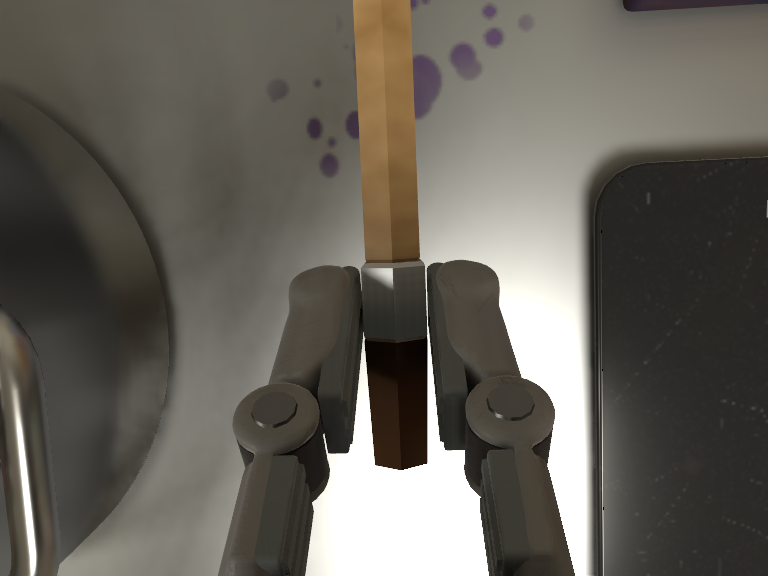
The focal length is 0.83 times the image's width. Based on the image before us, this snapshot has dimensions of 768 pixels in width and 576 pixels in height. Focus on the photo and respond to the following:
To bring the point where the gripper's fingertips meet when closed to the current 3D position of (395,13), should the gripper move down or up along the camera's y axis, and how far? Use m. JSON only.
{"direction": "up", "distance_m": 0.058}

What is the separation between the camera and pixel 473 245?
0.273 meters

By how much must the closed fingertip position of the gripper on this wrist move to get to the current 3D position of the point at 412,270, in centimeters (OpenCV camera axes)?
(0.3, -1.1, 0.1)

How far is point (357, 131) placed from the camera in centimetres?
26.9

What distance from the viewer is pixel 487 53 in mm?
264

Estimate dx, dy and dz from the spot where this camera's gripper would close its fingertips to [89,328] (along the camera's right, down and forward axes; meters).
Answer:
(-0.098, 0.005, 0.090)

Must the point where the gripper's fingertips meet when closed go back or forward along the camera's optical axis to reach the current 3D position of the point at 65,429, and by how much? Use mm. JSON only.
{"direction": "forward", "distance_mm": 75}

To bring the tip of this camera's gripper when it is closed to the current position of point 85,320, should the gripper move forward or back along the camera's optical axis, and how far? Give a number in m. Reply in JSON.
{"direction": "forward", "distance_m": 0.088}

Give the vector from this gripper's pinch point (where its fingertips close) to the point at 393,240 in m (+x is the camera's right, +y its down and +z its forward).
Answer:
(0.000, -0.017, -0.001)

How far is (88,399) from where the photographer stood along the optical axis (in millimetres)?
207

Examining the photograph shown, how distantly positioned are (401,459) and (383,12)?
0.083 metres

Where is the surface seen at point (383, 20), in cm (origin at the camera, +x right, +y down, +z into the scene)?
(0.0, -4.8, 11.5)

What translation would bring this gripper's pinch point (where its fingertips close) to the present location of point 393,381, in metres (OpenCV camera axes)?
(0.000, 0.010, 0.002)

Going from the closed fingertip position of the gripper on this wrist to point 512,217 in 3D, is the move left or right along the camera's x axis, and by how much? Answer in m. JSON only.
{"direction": "right", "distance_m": 0.052}

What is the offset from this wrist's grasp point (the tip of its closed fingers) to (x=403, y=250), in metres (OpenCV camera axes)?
(0.002, -0.015, 0.000)

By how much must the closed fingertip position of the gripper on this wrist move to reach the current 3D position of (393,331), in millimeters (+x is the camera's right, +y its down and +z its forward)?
(0, 0, 0)

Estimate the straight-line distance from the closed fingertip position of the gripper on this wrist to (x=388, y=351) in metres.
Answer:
0.004

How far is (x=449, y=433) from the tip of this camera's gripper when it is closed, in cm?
2.4
